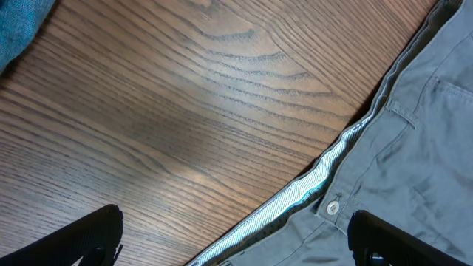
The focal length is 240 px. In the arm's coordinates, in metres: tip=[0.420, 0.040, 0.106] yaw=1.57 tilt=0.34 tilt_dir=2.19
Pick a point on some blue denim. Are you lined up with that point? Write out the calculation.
Blue denim: at (24, 13)
Where the gripper would land: (198, 140)
Error right in the image ~ -0.095 m
Error up in the image ~ 0.086 m
Image right, in the arm's axes = (cos(yaw), sin(yaw)) = (cos(1.57), sin(1.57)) = (0.001, 1.000)
Image up, in the arm's axes = (-sin(yaw), cos(yaw)) = (-1.000, 0.001)
Move = error right * image right + error up * image up = -0.095 * (0.001, 1.000) + 0.086 * (-1.000, 0.001) = (-0.086, -0.095) m
New position = tip + move = (0.420, 0.040) + (-0.086, -0.095) = (0.334, -0.055) m
Distance to move = sqrt((-0.086)**2 + (-0.095)**2) = 0.128 m
Lined up (within 0.02 m)? 0.128 >= 0.02, so no
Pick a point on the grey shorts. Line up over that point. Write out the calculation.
Grey shorts: at (393, 171)
Where the gripper would land: (198, 140)
Error right in the image ~ 0.219 m
Error up in the image ~ -0.053 m
Image right, in the arm's axes = (cos(yaw), sin(yaw)) = (cos(1.57), sin(1.57)) = (0.001, 1.000)
Image up, in the arm's axes = (-sin(yaw), cos(yaw)) = (-1.000, 0.001)
Move = error right * image right + error up * image up = 0.219 * (0.001, 1.000) + (-0.053) * (-1.000, 0.001) = (0.053, 0.219) m
New position = tip + move = (0.420, 0.040) + (0.053, 0.219) = (0.473, 0.259) m
Distance to move = sqrt(0.053**2 + 0.219**2) = 0.225 m
Lined up before moving (within 0.02 m)? 0.225 >= 0.02, so no
